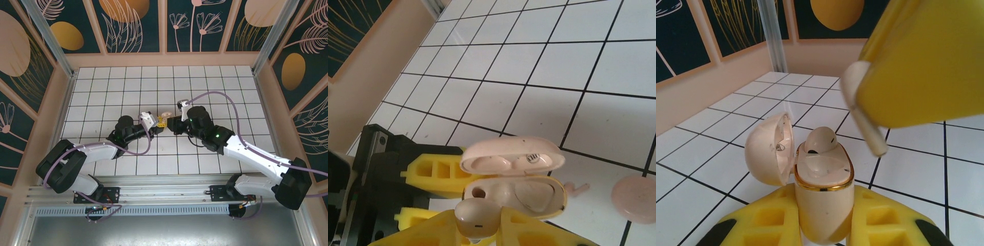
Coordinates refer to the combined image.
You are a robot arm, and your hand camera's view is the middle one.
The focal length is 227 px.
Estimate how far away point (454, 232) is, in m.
0.072
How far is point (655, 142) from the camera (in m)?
0.264
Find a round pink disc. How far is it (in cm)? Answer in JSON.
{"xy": [636, 197], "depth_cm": 23.3}
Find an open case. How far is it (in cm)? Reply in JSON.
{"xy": [518, 195], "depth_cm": 11.3}
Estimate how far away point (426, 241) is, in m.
0.070
